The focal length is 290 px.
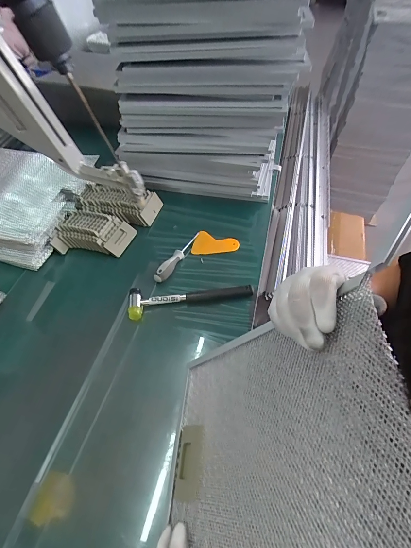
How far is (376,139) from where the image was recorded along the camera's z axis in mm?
1312

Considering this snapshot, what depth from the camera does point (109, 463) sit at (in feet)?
3.050

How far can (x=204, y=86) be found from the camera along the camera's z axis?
22.03 inches

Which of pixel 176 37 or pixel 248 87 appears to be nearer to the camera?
pixel 176 37

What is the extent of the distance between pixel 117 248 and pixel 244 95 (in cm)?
40.0

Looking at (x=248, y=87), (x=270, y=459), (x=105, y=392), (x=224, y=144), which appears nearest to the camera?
(x=270, y=459)

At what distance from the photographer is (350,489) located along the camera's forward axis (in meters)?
0.223

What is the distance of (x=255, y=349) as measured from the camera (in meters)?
0.364

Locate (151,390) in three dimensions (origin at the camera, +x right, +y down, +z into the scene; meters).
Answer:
(-0.192, 0.415, 1.040)

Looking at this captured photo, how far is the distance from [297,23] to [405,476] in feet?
1.905

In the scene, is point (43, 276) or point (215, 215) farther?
point (215, 215)

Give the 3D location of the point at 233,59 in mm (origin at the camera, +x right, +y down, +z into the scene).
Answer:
(50, -378, 515)

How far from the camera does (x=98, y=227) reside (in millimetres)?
653

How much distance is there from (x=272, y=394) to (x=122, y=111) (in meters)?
0.604

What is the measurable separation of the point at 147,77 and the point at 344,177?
1237mm

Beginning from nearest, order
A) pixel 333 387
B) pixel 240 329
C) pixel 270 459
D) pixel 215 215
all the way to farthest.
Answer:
pixel 333 387 → pixel 270 459 → pixel 215 215 → pixel 240 329

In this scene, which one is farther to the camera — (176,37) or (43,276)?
(43,276)

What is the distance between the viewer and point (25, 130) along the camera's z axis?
0.248 m

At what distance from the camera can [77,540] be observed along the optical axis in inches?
31.85

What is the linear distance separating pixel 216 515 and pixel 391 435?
8.70 inches

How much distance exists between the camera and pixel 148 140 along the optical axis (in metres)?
0.648

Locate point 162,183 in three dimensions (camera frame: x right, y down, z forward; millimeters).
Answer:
(-109, -232, 749)

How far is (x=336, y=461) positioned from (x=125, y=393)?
0.897 meters
